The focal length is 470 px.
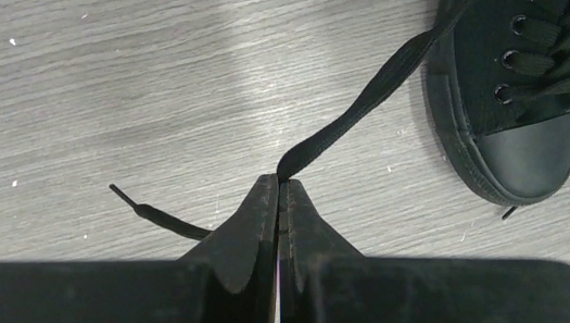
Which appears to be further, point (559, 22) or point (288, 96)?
point (288, 96)

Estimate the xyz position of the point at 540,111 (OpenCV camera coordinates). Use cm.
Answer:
(12.6, -2.5, 23.0)

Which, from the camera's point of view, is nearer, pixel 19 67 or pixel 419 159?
pixel 19 67

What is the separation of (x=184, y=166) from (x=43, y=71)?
0.278ft

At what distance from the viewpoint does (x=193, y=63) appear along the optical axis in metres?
0.239

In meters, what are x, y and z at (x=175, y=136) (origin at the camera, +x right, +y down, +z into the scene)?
(-0.058, -0.014, 0.250)

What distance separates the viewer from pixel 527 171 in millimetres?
243

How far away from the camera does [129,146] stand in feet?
0.812

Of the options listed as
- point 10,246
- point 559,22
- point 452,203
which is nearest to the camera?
point 559,22

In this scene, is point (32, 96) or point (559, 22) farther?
point (32, 96)

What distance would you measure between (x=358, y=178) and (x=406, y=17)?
0.310 feet

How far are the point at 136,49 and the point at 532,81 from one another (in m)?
0.195

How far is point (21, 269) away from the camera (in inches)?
1.35

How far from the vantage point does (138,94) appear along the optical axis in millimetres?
240

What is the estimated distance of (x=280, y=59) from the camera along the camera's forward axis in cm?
24.6

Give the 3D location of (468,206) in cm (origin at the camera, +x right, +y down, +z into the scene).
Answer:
(11.4, 2.7, 29.4)

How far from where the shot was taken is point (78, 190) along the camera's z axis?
0.821ft

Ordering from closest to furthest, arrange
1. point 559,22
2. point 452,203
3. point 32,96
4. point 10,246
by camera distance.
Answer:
1. point 559,22
2. point 32,96
3. point 10,246
4. point 452,203

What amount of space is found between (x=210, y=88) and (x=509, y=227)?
20.9 centimetres

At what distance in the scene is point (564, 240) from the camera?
315mm

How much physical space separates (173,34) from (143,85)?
0.099 ft

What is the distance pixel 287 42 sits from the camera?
0.244 m

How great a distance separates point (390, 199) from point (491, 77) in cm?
9.4
